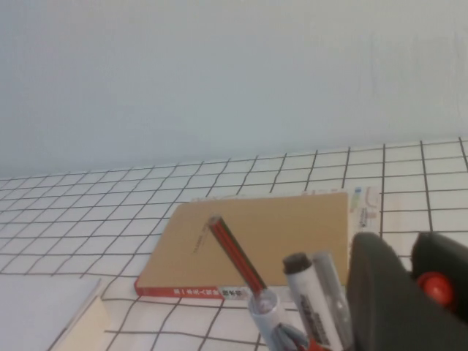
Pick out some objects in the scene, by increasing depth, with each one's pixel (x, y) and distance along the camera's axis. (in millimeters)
- white marker pen: [308, 293], 225 mm
- white notebook: [37, 313], 427 mm
- brown book: [187, 260], 469 mm

